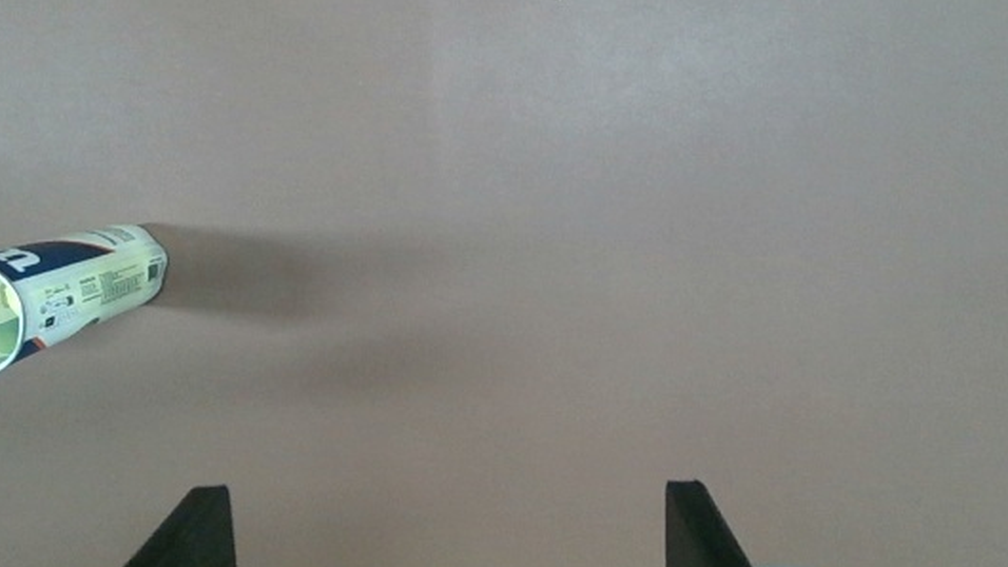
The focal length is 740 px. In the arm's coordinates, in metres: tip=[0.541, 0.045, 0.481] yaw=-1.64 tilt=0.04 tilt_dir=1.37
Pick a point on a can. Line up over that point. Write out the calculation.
Can: pixel (35, 301)
Going straight down, the gripper lands at: (504, 235)
Gap right in the picture ≈ -0.290 m
Gap up in the picture ≈ -0.018 m
Picture right, in the arm's axes = (cos(yaw), sin(yaw)) = (cos(-1.64), sin(-1.64)) = (-0.069, -0.998)
Picture up, in the arm's axes = (-sin(yaw), cos(yaw)) = (0.998, -0.069)
Move = gap right * picture right + gap up * picture up = -0.290 * (-0.069, -0.998) + (-0.018) * (0.998, -0.069) = (0.002, 0.291) m
New position = tip + move = (0.541, 0.045) + (0.002, 0.291) = (0.543, 0.336) m
Length of the move = sqrt(0.002^2 + 0.291^2) = 0.291 m
Lined up before moving (within 0.02 m)? 0.291 >= 0.02, so no
